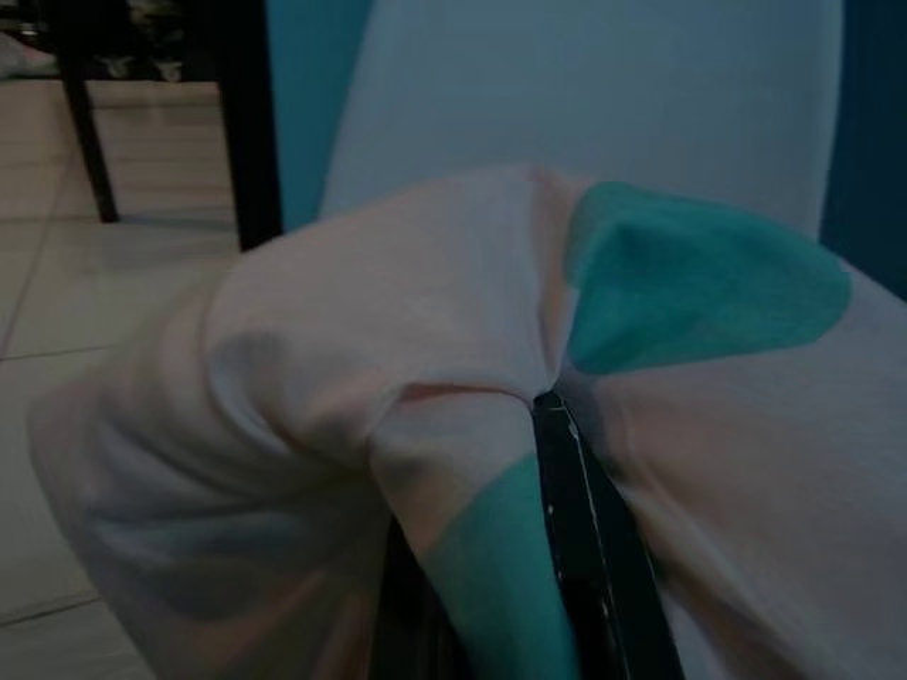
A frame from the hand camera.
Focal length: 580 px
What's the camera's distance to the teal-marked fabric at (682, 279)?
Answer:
9.8 cm
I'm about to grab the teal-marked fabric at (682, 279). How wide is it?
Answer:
2.7 cm
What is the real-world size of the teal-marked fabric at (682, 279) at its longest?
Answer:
4.3 cm
